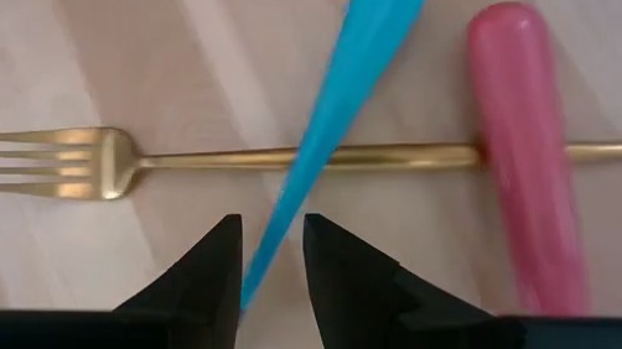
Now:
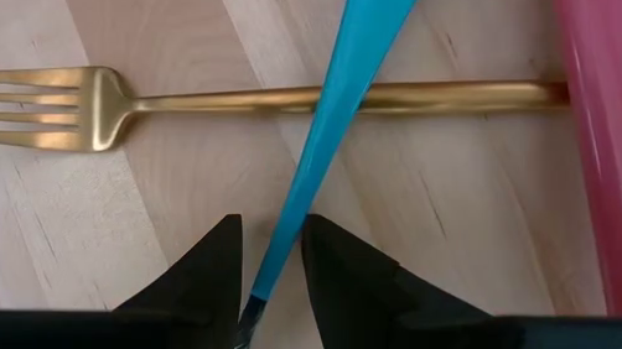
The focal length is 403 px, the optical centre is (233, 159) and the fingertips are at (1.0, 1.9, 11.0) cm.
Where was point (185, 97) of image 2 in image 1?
[184, 155]
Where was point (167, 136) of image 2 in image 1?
[168, 189]
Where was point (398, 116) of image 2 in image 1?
[359, 173]
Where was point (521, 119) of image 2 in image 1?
[456, 176]
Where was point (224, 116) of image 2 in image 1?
[216, 173]
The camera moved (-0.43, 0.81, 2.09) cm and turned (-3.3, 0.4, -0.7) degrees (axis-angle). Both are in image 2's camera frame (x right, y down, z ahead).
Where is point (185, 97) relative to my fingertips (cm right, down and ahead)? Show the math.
In image 1: (184, 155)
Lens distortion: small
Corrected for the turn = (184, 155) rotated by (3.3, -0.4, 0.7) degrees = (181, 131)
Shift in y = 131 - 97 = 34 px
Pixels from centre = 131 - 159 = -28 px
Depth = (focal length × move down - pixels from centre × move ahead) / shift = (403 × 0.81 - (-28) × 2.09) / 34 = (326.43 - (-58.52)) / 34 = 384.95 / 34 = 11.3 cm
Right of the camera = (x - centre x) × depth / focal length = (185 - 233) × 11.3 / 403 = -1.3 cm
Down from the camera = (y - centre y) × depth / focal length = (97 - 159) × 11.3 / 403 = -1.7 cm
Offset = (right, down, depth) - fingertips = (-1.3, -1.7, 11.3) - (1.0, 1.9, 11.0) = (-2.3, -3.6, 0.3) cm
If I closed now, would that point be between the fingertips? no
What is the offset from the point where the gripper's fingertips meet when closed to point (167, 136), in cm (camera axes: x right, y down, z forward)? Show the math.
In image 1: (168, 189)
Lens distortion: small
Corrected for the turn = (168, 189) rotated by (3.3, -0.4, 0.7) degrees = (165, 165)
Shift in y = 165 - 136 = 29 px
Pixels from centre = 165 - 159 = 6 px
Depth = (focal length × move down - pixels from centre × move ahead) / shift = (403 × 0.81 - 6 × 2.09) / 29 = (326.43 - 12.54) / 29 = 313.89 / 29 = 10.8 cm
Right of the camera = (x - centre x) × depth / focal length = (167 - 233) × 10.8 / 403 = -1.8 cm
Down from the camera = (y - centre y) × depth / focal length = (136 - 159) × 10.8 / 403 = -0.6 cm
Offset = (right, down, depth) - fingertips = (-1.8, -0.6, 10.8) - (1.0, 1.9, 11.0) = (-2.8, -2.5, -0.2) cm
If I closed now, would that point be between the fingertips? no
